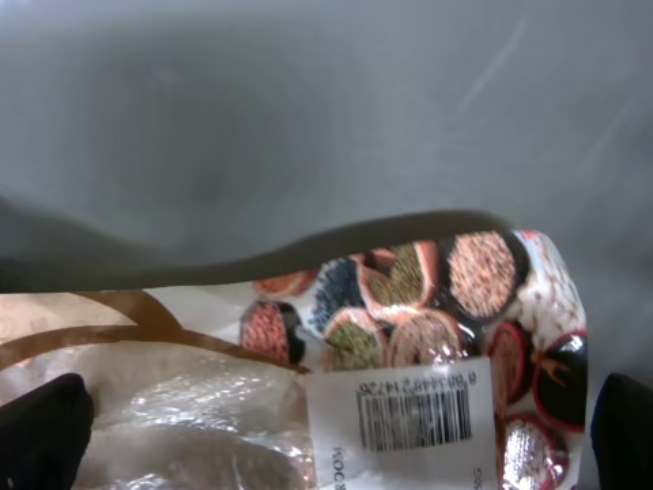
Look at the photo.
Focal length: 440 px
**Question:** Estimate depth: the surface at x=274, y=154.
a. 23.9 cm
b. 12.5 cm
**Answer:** b.

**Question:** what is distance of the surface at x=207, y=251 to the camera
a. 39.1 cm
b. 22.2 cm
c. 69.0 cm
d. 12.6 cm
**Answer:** d.

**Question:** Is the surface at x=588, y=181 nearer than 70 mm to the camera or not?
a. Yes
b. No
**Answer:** b.

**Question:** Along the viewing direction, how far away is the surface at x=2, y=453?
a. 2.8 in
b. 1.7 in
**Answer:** a.

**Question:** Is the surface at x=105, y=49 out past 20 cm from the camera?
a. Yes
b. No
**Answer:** b.

